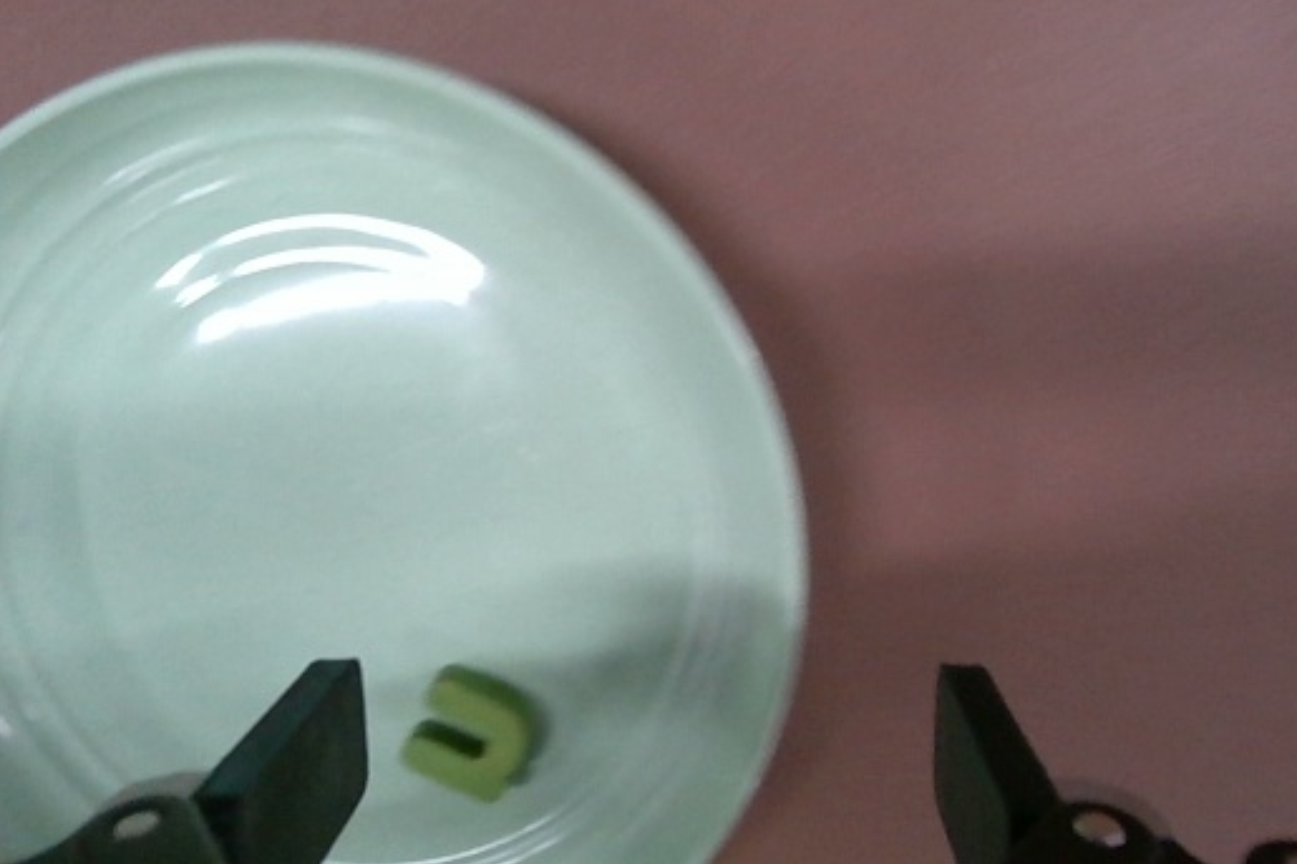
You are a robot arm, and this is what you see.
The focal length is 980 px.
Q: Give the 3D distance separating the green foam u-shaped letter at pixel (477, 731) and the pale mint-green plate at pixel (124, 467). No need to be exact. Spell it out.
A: ten centimetres
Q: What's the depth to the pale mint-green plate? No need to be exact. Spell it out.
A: twenty-one centimetres
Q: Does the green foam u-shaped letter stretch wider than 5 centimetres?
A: no
